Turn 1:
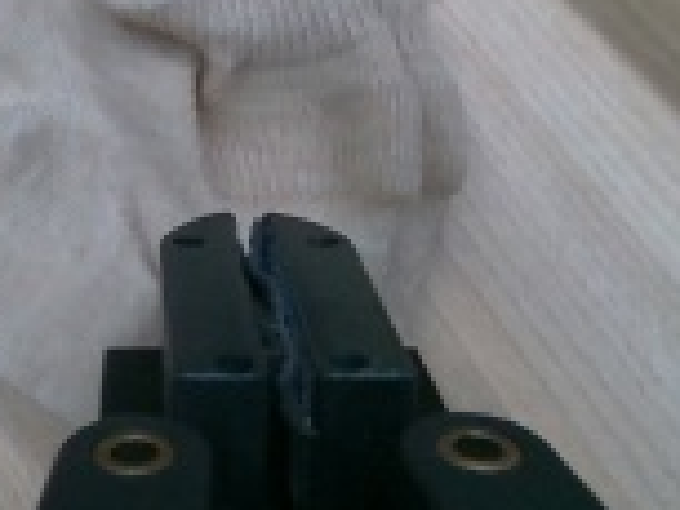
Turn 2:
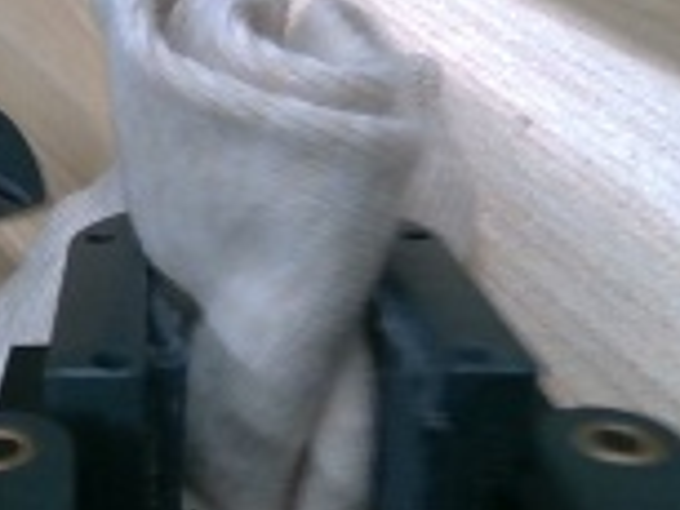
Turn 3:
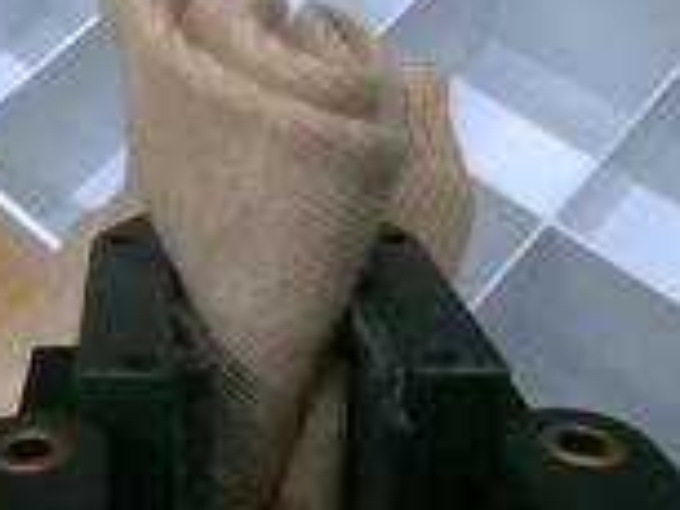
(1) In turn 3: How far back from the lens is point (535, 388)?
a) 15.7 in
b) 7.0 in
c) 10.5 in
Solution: c) 10.5 in
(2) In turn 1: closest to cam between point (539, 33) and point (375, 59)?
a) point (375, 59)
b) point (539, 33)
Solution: a) point (375, 59)
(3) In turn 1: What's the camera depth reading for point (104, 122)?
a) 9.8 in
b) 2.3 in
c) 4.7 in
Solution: c) 4.7 in
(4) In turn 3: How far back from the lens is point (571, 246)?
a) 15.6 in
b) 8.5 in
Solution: b) 8.5 in
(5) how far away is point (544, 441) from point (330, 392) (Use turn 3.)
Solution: 0.9 in
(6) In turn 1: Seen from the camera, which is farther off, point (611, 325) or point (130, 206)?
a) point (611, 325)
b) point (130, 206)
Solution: a) point (611, 325)
